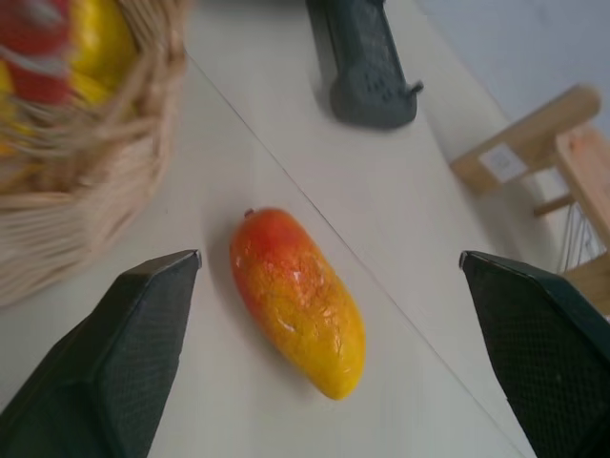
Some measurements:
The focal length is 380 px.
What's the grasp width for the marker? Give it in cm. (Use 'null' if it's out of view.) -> null
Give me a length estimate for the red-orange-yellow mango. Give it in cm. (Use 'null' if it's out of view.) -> Approx. 11.3 cm
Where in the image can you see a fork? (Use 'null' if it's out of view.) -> null
